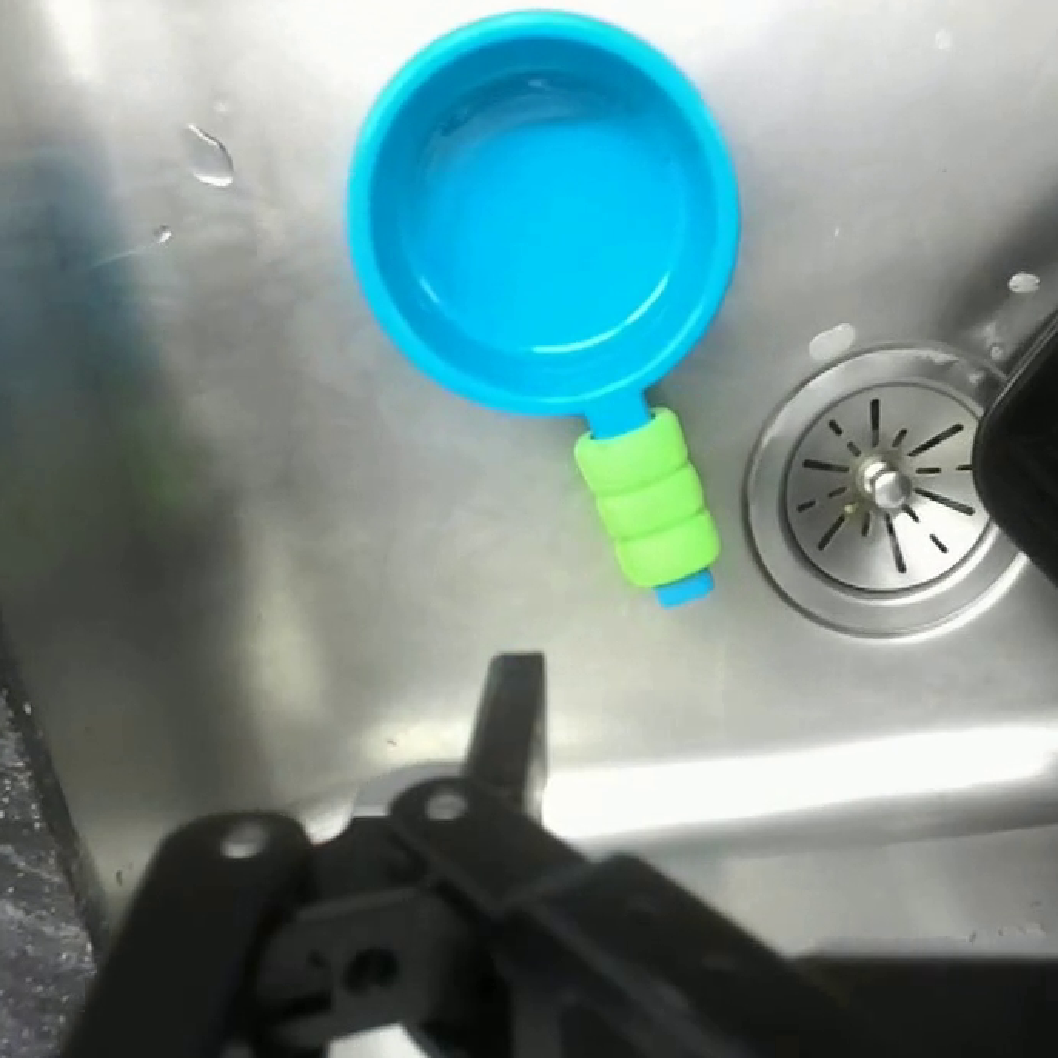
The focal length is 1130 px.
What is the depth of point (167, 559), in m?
0.412
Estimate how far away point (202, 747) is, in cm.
43.1
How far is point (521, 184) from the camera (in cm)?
36.5
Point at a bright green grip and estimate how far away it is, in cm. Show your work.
Location: (641, 475)
Opposite edges: (625, 435), (677, 580)
Apparent span = √((677 − 625)² + (580 − 435)²) = 154 px
True span ≈ 5.2 cm
Distance from the camera = focal length × true span / apparent span = 1130 × 5.2 / 154 = 38.2 cm
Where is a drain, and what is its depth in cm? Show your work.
Location: (880, 544)
Opposite edges: (862, 353), (893, 632)
Apparent span = √((893 − 862)² + (632 − 353)²) = 281 px
True span ≈ 11.0 cm
Distance from the camera = focal length × true span / apparent span = 1130 × 11.0 / 281 = 44.2 cm
